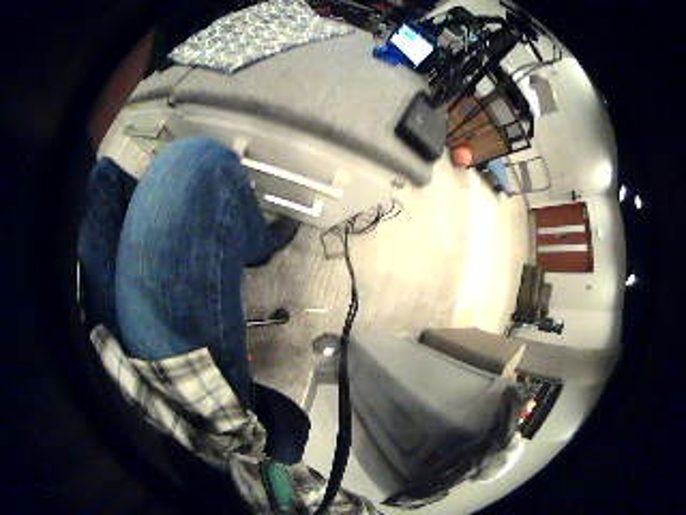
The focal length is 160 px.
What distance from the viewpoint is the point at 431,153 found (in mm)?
164

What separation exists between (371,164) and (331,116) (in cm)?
7.4

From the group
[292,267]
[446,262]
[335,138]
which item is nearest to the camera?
[335,138]

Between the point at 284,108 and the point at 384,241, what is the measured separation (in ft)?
2.76

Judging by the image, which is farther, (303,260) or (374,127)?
(303,260)

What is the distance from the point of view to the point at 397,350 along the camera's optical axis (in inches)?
25.35

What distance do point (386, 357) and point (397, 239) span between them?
633mm

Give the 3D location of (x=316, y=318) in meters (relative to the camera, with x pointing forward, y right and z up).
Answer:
(0.761, -0.159, -0.353)

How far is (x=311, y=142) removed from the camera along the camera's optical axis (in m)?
0.17

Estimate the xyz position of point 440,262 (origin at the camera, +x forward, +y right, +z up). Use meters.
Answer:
(1.025, 0.641, -0.103)

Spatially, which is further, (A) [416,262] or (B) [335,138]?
(A) [416,262]

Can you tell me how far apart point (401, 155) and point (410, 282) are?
0.89 metres

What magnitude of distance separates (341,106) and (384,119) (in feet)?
0.19

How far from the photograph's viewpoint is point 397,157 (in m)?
0.17

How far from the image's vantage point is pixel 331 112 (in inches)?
5.61

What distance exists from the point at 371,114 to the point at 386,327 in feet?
3.27

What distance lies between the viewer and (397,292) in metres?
0.92

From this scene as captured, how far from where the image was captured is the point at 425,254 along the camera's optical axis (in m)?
0.99

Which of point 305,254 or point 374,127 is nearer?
point 374,127

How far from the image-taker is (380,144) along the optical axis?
164 millimetres

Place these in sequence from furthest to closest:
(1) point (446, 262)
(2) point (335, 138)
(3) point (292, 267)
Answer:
(1) point (446, 262), (3) point (292, 267), (2) point (335, 138)

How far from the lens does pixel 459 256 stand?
3.661ft

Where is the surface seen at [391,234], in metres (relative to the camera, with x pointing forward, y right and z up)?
(0.924, 0.252, 0.076)
